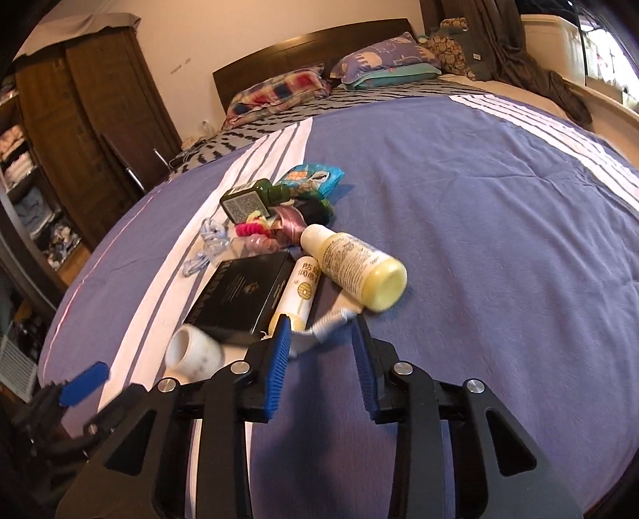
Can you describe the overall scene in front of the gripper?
A pile of small household items, including bottles, boxes and a blue packet, sits on a bed with a purple-blue, white-striped cover. Pillows rest against a dark headboard at the far end, and a brown wardrobe with open shelves stands on the left. Black gripper jaws with blue pads reach in from the bottom.
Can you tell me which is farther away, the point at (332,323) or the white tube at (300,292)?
white tube
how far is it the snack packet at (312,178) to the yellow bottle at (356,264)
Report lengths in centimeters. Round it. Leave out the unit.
16
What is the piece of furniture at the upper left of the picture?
It is a dark brown wooden wardrobe.
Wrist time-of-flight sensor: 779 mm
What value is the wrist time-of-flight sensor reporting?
The wrist time-of-flight sensor reports 779 mm.
